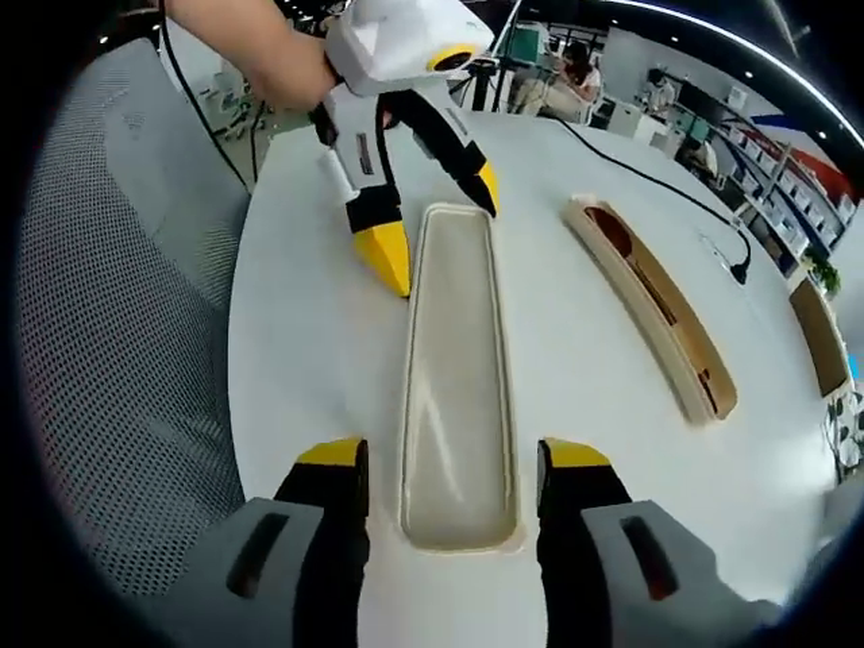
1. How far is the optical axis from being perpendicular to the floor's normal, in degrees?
about 56 degrees
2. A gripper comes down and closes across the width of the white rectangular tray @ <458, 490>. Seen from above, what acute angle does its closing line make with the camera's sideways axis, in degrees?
about 2 degrees
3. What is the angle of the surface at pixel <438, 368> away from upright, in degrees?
about 90 degrees
